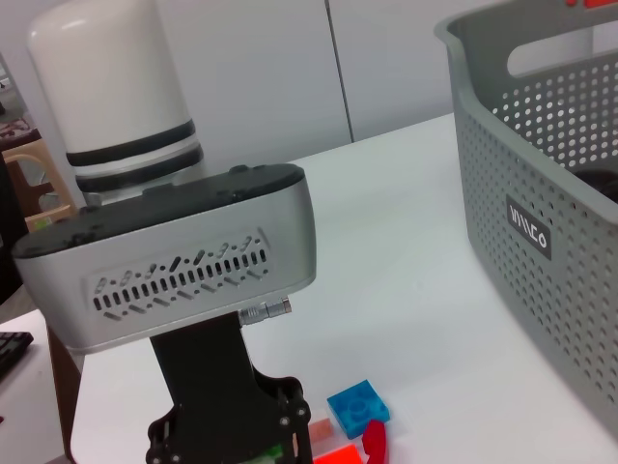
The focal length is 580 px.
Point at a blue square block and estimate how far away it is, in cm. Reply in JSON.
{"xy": [357, 405], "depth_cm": 39.3}
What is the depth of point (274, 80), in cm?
76.8
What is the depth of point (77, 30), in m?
0.20
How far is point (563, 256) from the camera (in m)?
0.33
